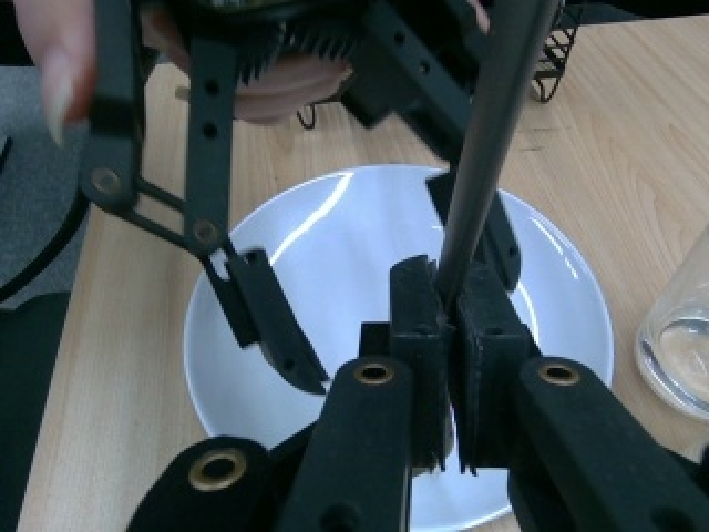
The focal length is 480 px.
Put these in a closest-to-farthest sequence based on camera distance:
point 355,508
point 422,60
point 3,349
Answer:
point 355,508 < point 422,60 < point 3,349

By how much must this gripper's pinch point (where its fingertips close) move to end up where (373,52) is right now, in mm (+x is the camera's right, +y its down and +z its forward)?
(-13, -66, 24)

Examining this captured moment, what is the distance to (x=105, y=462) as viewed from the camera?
8.66 inches

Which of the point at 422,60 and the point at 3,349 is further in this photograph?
the point at 3,349

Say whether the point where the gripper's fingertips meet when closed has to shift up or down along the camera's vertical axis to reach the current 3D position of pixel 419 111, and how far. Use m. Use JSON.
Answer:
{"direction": "up", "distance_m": 0.052}

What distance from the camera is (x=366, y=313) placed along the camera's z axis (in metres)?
0.254

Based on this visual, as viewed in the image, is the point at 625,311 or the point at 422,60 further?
the point at 625,311

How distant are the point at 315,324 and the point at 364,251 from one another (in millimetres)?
53

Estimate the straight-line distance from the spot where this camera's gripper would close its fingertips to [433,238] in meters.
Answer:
0.174

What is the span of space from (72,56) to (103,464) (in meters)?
0.179

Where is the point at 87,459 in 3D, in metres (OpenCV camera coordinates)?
(-0.116, 0.085, 0.221)

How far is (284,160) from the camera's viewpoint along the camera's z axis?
342 millimetres

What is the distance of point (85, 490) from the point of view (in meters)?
0.213

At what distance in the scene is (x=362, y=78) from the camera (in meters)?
0.143

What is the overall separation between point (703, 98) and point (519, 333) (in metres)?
0.418

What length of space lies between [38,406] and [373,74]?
29.6 centimetres

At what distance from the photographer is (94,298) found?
0.905 feet

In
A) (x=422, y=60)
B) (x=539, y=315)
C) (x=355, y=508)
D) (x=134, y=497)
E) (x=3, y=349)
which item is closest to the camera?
(x=355, y=508)

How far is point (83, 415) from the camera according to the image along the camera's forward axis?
23.4 cm

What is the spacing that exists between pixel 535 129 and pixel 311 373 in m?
0.300

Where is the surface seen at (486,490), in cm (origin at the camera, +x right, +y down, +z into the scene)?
(5.1, 8.7, 18.2)

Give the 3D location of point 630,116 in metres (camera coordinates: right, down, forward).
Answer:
(0.215, -0.117, 0.356)

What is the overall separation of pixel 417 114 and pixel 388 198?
14.8 centimetres

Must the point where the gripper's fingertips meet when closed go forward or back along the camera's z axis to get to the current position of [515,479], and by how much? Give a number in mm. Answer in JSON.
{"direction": "back", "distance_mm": 37}

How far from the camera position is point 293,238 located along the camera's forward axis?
27.6 cm

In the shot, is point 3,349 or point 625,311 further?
point 3,349

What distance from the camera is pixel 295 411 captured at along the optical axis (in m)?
0.222
